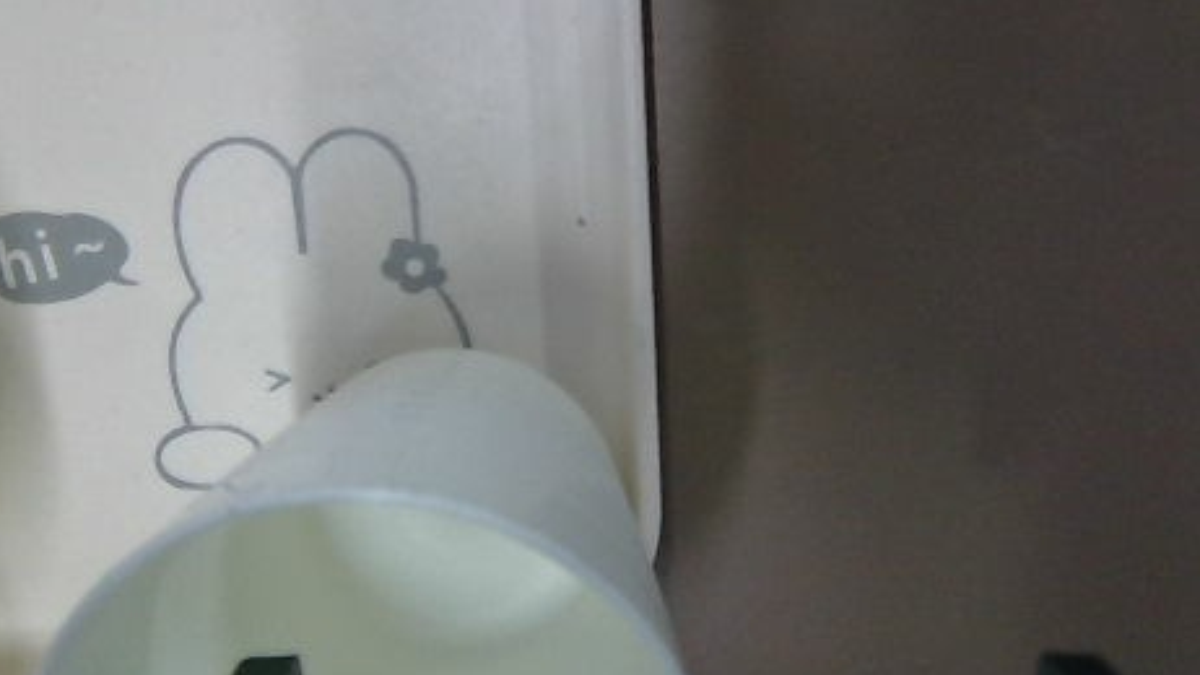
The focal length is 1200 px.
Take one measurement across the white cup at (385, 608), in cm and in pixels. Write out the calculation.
Physical span ≈ 6.6 cm
Edge pixels: (79, 608), (663, 608)
Span in the image = 663 - 79 = 584 px
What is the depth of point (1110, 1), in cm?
19.4
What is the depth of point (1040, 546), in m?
0.215
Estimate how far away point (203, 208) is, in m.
0.203
